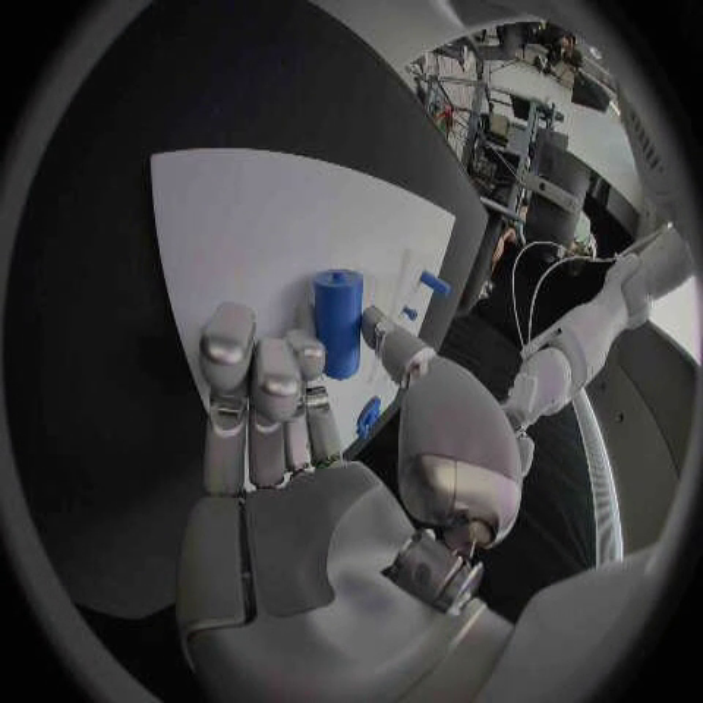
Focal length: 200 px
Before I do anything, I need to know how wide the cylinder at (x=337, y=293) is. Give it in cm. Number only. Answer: 3.1
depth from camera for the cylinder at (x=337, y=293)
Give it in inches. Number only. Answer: 4.8
